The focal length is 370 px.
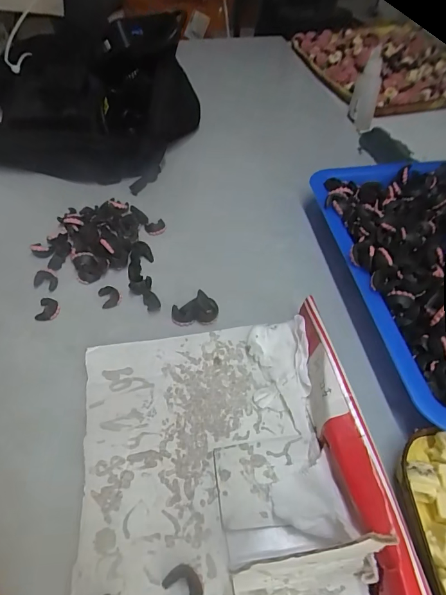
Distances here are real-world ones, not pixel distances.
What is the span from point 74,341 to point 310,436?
0.478ft

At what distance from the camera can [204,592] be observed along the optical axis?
0.15 meters

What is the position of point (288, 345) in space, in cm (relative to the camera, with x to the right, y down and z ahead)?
(3.8, 2.8, 21.7)

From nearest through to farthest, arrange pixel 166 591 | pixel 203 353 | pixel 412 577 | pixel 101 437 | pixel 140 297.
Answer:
pixel 412 577
pixel 166 591
pixel 101 437
pixel 203 353
pixel 140 297

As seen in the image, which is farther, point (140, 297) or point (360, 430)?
point (140, 297)

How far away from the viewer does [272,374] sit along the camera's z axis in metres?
0.21

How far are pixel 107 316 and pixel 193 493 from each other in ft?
0.39

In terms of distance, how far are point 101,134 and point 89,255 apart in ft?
0.39

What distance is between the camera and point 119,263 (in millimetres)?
265

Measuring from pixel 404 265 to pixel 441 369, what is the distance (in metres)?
0.07

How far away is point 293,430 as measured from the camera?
190mm

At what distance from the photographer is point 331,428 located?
171 millimetres

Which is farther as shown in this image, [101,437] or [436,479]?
[101,437]

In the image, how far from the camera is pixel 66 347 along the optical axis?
0.728ft

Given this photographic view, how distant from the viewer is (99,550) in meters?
0.16

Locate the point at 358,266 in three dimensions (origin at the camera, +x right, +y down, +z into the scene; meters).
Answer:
(0.085, -0.019, 0.231)

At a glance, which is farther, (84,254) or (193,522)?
(84,254)

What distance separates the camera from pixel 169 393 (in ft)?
0.67

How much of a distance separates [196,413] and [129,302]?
0.298 feet

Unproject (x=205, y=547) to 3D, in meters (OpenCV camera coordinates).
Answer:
(-0.007, 0.109, 0.161)

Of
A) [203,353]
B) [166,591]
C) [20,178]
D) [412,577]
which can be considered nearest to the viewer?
[412,577]

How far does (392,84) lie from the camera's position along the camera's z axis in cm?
44.9

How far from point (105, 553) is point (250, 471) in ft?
0.23
